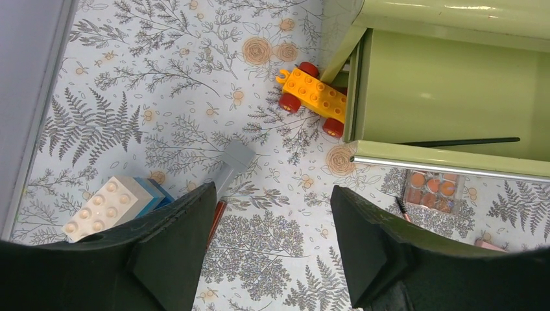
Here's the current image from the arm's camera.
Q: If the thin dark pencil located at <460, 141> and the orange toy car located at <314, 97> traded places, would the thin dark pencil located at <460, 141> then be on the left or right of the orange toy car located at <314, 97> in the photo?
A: left
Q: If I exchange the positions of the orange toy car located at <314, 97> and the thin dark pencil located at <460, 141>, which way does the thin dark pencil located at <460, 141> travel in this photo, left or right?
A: left
